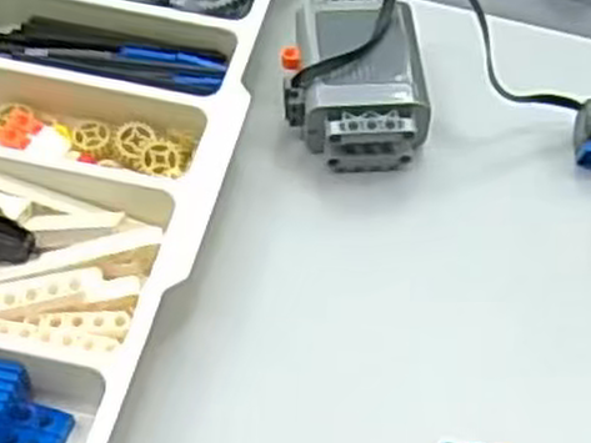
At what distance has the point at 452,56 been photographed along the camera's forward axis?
1.464 feet

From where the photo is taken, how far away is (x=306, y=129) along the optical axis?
0.42 meters

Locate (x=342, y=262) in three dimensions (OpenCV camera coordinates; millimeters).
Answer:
(20, 17, 399)

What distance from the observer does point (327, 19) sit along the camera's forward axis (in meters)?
0.44

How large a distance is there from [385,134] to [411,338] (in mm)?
90

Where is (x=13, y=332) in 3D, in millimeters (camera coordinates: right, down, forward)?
(-103, 41, 355)

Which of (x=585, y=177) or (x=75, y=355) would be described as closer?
(x=75, y=355)

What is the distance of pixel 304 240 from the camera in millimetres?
405

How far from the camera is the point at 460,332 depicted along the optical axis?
378 mm

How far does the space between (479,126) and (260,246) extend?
12.2cm

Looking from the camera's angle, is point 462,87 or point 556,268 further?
point 462,87

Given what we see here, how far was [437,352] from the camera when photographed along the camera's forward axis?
37.2 centimetres

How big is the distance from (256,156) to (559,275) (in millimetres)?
143

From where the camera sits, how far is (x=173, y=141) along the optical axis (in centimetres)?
41.1

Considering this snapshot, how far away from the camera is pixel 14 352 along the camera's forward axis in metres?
0.35

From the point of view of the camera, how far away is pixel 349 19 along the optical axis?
0.44 m

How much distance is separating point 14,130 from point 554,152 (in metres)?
0.24

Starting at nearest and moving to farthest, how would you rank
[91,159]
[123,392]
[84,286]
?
[123,392]
[84,286]
[91,159]

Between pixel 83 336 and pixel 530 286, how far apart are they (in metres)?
0.18

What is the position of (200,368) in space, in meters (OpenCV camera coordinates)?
(-0.037, 0.057, 0.370)

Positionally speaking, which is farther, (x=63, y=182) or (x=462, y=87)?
(x=462, y=87)

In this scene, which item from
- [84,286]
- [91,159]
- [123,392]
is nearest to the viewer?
[123,392]

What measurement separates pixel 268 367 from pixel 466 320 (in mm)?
83
